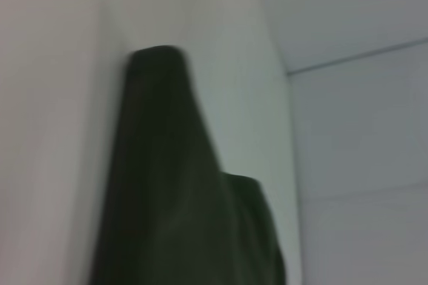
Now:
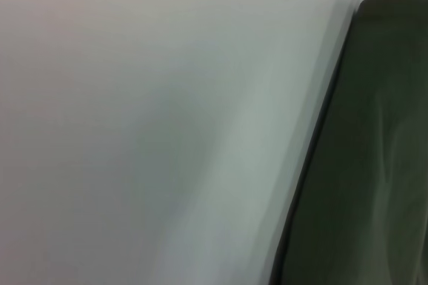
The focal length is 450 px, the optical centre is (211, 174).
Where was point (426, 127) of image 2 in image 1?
[200, 153]
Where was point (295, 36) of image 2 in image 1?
[46, 136]
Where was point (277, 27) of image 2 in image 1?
[17, 143]
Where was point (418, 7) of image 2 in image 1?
[168, 59]
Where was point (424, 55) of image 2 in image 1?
[180, 98]
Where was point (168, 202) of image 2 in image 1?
out of view
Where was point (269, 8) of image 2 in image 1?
[2, 136]
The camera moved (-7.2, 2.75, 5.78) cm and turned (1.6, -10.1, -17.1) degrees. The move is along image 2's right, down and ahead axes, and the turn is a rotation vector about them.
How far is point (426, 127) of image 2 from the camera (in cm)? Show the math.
Same point in image 1: (200, 153)
Lens distortion: small
With the camera's turn undone = (200, 153) rotated by (-1.6, 10.1, 17.1) degrees = (284, 175)
Shift in x = 284 - 426 = -142 px
Pixels from centre = 284 - 211 = 73 px
Depth = (focal length × move right - pixels from centre × move ahead) / shift = (450 × (-7.2) - 73 × 5.78) / (-142) = (-3240 - 421.94) / (-142) = -3661.94 / (-142) = 25.8 cm
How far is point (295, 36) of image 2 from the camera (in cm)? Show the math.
Same point in image 1: (46, 136)
Lens distortion: small
With the camera's turn undone = (46, 136) rotated by (-1.6, 10.1, 17.1) degrees = (146, 117)
Shift in x = 146 - 295 = -149 px
Pixels from centre = 146 - 211 = -65 px
Depth = (focal length × move right - pixels from centre × move ahead) / shift = (450 × (-7.2) - (-65) × 5.78) / (-149) = (-3240 - (-375.7)) / (-149) = -2864.3 / (-149) = 19.2 cm
